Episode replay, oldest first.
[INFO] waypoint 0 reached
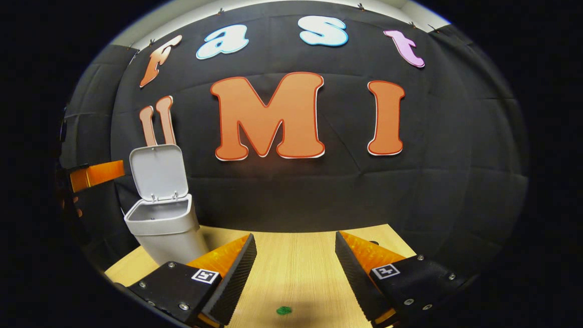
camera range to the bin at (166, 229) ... 0.28 m
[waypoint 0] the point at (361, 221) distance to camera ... 0.57 m
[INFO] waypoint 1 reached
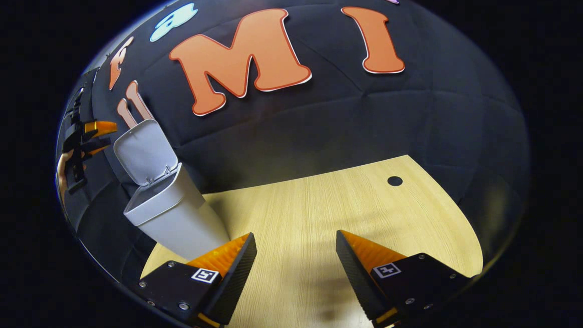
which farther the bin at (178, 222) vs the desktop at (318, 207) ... the desktop
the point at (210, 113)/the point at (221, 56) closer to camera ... the point at (221, 56)
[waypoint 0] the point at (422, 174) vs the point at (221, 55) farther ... the point at (422, 174)
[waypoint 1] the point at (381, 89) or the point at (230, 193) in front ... the point at (381, 89)
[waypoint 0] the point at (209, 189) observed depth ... 0.56 m
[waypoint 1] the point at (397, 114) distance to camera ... 0.39 m
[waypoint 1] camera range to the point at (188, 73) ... 0.31 m
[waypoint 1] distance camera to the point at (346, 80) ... 0.34 m
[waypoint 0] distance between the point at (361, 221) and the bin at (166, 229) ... 0.67 m
